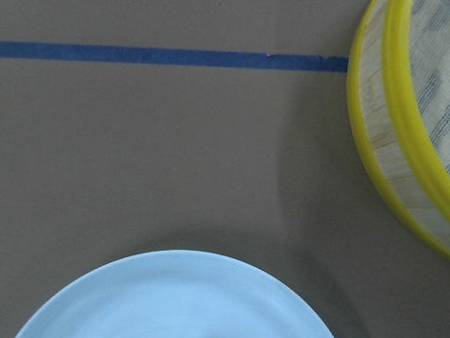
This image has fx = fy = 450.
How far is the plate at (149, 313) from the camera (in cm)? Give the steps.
Physical span ≈ 14.7 cm
Edge pixels: (25, 325), (324, 325)
Apparent span = 324 − 25 = 299 px
Depth = focal length × physical span ÷ apparent span = 450 × 14.7 ÷ 299 = 22.1 cm
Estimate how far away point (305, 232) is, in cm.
25.1
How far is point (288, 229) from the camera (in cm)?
25.1
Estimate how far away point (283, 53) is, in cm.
26.2
